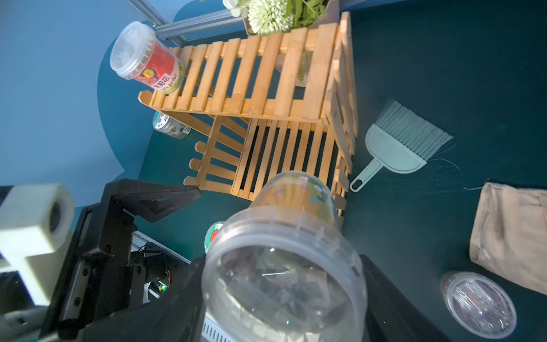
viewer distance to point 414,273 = 13.5 inches
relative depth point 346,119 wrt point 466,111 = -3.5 inches
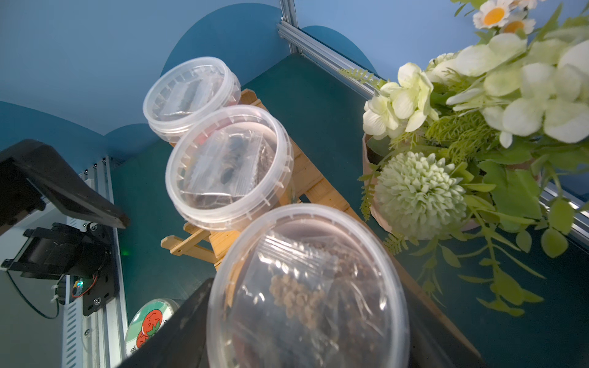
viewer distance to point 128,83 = 21.9 inches
